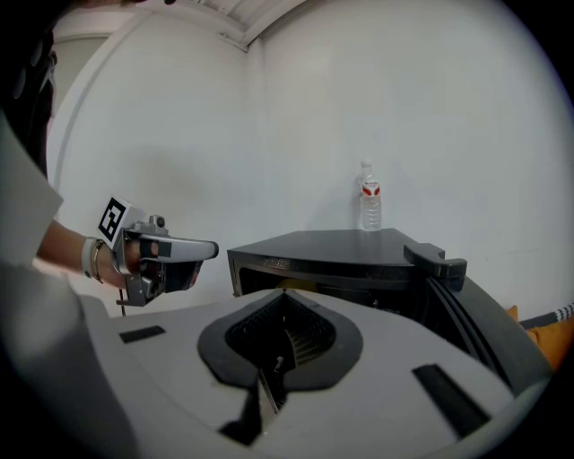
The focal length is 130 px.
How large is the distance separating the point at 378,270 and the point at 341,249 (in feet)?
0.288

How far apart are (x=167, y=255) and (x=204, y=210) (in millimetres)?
499

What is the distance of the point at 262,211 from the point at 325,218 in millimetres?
358

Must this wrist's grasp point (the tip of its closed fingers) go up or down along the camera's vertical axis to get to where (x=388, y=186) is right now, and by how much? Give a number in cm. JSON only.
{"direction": "up", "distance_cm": 18.5}

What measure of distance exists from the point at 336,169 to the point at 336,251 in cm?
39.7

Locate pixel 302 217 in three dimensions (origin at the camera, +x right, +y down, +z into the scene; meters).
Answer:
(0.069, -0.037, 0.611)

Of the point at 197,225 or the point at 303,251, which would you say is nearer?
the point at 303,251

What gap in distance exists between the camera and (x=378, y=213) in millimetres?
372

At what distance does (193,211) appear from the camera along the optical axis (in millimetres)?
530

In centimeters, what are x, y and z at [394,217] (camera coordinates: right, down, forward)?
(36.3, -2.8, 39.2)

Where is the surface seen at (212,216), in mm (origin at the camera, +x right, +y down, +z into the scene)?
(-361, -43, 598)

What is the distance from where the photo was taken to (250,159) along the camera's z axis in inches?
29.78

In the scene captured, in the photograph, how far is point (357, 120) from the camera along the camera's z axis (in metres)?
0.406

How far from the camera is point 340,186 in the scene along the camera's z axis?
1.626 ft

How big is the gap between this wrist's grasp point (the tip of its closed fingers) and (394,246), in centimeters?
21.1

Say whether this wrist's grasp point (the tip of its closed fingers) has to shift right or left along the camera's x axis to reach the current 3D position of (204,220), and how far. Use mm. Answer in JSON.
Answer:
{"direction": "left", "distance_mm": 376}

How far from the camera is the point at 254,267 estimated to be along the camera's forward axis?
10.00 inches

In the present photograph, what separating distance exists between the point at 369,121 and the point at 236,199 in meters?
0.701

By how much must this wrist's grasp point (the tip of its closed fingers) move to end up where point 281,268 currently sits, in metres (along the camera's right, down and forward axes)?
(-0.004, 0.019, 0.113)

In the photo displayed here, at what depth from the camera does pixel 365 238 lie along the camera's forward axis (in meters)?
0.301

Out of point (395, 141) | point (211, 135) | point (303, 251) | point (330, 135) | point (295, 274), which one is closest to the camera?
point (295, 274)

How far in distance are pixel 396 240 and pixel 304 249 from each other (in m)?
0.195

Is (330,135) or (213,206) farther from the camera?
(213,206)

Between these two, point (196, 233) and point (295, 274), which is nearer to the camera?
point (295, 274)

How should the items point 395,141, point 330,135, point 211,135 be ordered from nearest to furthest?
point 395,141 < point 330,135 < point 211,135

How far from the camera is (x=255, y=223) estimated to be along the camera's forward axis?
2.591ft

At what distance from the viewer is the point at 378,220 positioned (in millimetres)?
375
